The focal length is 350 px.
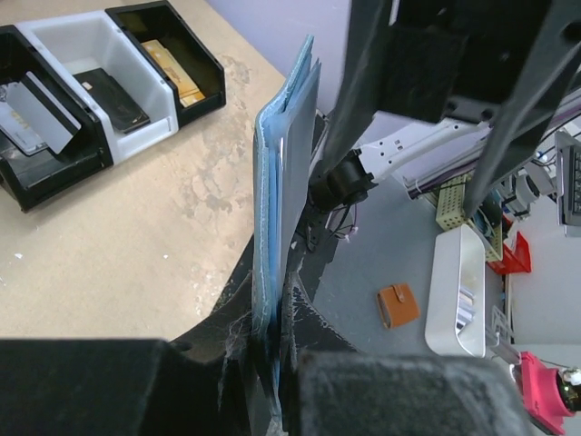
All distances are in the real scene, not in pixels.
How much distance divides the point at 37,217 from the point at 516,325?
11.097 feet

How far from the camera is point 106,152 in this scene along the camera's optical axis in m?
0.451

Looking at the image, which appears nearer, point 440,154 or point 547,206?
point 440,154

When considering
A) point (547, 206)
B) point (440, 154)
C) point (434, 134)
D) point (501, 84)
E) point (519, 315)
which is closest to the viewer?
point (501, 84)

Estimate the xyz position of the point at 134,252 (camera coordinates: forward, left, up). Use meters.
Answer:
(0.470, 0.214, -0.043)

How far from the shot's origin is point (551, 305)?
9.015ft

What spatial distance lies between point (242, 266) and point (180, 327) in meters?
0.139

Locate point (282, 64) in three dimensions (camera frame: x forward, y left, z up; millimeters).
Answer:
(848, 30, 376)

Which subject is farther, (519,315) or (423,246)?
(519,315)

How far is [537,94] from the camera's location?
0.456 feet

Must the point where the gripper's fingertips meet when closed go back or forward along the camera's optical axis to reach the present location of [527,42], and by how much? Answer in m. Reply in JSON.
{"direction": "forward", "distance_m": 0.022}

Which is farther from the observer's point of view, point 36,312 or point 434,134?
point 434,134

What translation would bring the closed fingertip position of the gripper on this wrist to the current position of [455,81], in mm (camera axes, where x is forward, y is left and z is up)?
(45, -96, 102)

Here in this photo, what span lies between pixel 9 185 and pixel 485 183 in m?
0.438

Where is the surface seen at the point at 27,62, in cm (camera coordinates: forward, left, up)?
(42.0, 32.1, 19.1)

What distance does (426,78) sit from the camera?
7.73 inches

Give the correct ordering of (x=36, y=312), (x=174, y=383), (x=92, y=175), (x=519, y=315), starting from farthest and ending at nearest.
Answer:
(x=519, y=315) > (x=92, y=175) > (x=36, y=312) > (x=174, y=383)

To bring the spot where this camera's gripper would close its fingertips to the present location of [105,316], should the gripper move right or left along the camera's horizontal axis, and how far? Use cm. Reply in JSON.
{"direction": "left", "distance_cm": 22.0}

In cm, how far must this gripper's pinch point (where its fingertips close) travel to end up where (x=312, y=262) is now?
50.5

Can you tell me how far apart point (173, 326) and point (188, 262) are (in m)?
0.093

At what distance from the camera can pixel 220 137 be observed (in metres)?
0.635

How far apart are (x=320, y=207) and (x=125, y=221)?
352 mm

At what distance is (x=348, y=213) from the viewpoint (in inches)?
29.86

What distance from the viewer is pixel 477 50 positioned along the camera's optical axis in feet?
0.597

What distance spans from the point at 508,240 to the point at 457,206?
8.169 feet

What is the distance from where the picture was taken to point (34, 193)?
1.281 ft

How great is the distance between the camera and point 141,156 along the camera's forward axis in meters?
0.527
